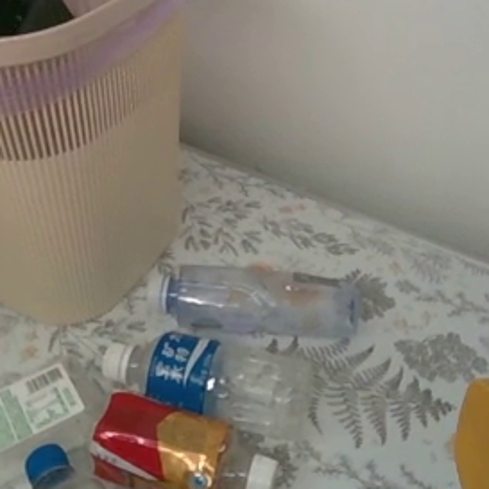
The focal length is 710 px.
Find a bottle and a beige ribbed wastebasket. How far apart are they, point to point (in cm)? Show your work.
Bottle: pixel (255, 389), depth ≈ 52.2 cm
Beige ribbed wastebasket: pixel (36, 142), depth ≈ 51.6 cm
Gap in the image plane ≈ 24.3 cm
Depth gap = 52.2 − 51.6 = 0.6 cm
Straight-line distance = √(gap in the image plane² + depth gap²) = √(24.3² + 0.6²) = 24.3 cm
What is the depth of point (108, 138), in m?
0.55
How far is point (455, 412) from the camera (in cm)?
55.7
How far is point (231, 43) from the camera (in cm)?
81.2
